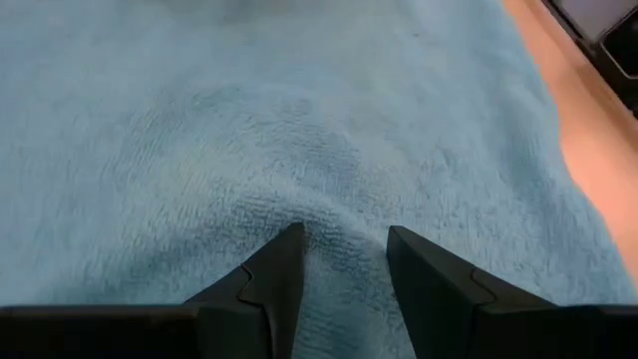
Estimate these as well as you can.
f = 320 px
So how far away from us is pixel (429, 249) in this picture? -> Around 8.4 centimetres
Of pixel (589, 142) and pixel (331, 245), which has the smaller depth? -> Pixel (331, 245)
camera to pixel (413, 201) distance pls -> Around 13.4 centimetres
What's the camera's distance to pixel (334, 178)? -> Around 13.1 centimetres
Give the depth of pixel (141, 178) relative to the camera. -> Around 11.5 centimetres
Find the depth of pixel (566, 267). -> Around 12.8 centimetres
